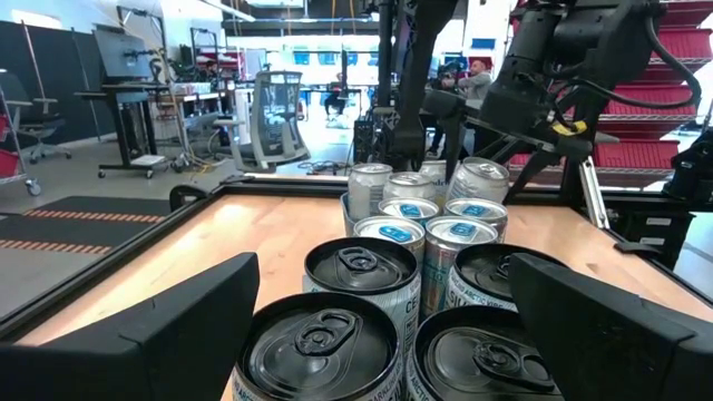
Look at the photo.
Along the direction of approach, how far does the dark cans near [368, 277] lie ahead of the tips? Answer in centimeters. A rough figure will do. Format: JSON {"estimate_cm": 6}
